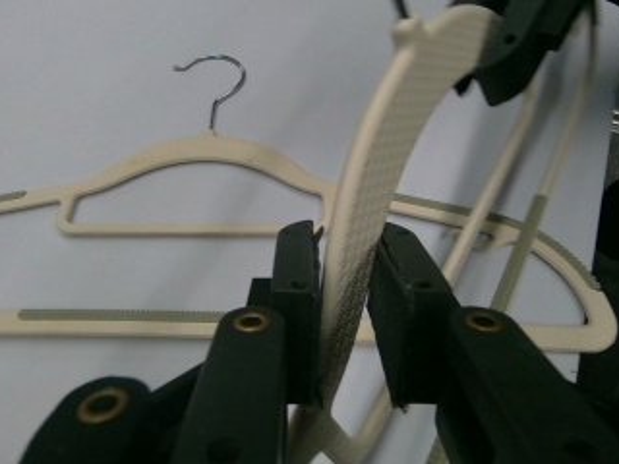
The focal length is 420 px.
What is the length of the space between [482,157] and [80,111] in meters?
0.261

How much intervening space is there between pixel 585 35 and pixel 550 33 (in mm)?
242

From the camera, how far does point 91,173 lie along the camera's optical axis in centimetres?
24.8

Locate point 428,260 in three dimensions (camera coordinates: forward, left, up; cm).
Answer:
(8.8, -2.5, -0.6)

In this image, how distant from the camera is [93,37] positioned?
1.035ft

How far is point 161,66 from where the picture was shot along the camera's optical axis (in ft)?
0.976

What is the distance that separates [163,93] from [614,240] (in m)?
0.368

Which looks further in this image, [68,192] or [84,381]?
[68,192]

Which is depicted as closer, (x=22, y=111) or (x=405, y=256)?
(x=405, y=256)

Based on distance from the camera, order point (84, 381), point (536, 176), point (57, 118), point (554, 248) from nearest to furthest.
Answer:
point (84, 381) → point (554, 248) → point (536, 176) → point (57, 118)

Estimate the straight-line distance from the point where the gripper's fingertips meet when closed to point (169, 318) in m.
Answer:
0.119

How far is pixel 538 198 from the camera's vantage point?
0.770ft

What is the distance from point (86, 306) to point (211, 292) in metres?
0.063

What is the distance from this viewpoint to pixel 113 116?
272 mm

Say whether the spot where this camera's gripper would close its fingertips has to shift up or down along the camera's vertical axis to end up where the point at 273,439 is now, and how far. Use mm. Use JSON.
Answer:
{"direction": "down", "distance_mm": 18}

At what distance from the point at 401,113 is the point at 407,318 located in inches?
1.61

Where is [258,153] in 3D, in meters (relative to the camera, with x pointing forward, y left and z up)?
(0.249, 0.031, 0.047)

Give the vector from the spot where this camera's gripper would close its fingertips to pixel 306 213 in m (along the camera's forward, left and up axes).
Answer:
(0.120, 0.009, 0.017)

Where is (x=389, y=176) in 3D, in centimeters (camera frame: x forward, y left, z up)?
(9.1, -1.7, 1.2)

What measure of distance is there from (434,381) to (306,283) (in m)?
0.030

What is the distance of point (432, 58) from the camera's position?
88 mm

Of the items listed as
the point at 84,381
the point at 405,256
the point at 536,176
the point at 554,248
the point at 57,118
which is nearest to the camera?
the point at 405,256

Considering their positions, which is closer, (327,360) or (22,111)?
(327,360)

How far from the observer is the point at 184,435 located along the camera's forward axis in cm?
4.9

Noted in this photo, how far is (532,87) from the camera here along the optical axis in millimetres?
280

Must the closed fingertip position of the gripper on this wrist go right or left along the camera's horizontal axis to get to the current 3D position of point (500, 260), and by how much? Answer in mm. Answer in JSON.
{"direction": "right", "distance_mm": 91}

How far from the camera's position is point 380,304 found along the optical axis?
0.093 metres
